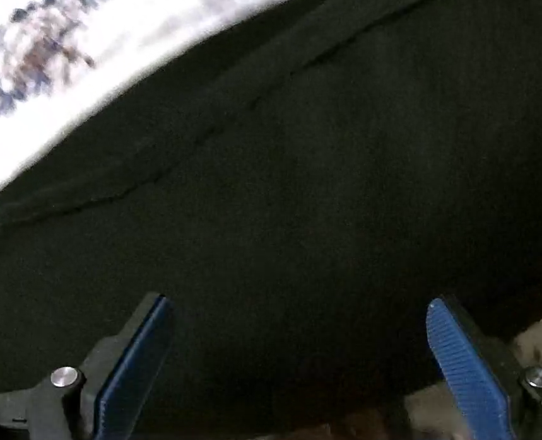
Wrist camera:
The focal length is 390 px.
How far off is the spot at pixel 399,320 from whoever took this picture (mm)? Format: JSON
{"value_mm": 181}
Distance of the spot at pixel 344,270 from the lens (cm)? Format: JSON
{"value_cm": 18.7}
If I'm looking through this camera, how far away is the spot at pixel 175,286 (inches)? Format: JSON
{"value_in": 8.3}
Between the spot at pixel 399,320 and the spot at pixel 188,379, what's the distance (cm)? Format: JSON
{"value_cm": 11.8}
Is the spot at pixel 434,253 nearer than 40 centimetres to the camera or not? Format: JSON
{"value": true}
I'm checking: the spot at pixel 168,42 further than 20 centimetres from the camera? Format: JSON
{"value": true}
